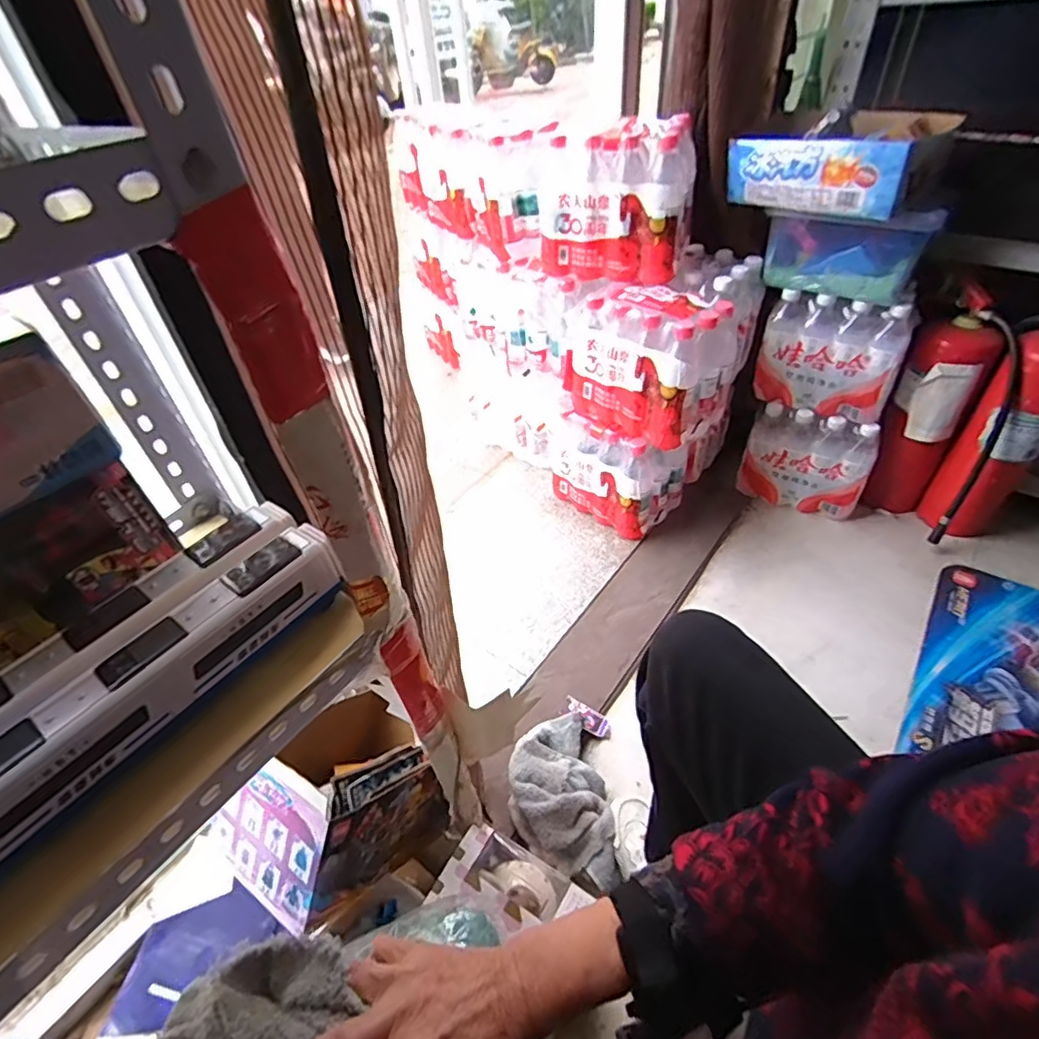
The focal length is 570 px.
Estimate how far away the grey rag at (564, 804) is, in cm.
82.5
